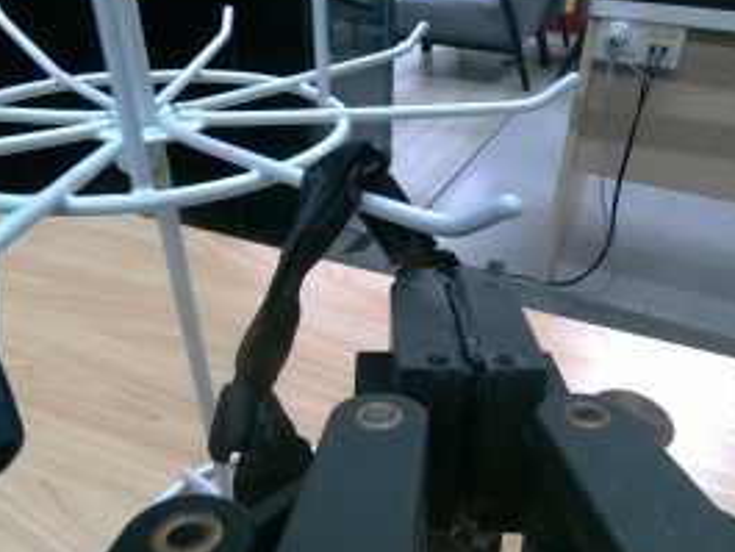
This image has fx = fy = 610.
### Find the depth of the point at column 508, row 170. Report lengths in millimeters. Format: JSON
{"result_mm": 2170}

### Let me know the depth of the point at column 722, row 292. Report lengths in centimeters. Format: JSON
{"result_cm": 156.7}

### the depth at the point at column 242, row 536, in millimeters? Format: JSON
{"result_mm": 55}

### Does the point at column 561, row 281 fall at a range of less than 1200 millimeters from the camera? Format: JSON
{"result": false}

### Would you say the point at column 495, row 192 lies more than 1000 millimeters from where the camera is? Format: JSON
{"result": true}

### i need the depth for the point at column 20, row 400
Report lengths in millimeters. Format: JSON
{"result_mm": 355}

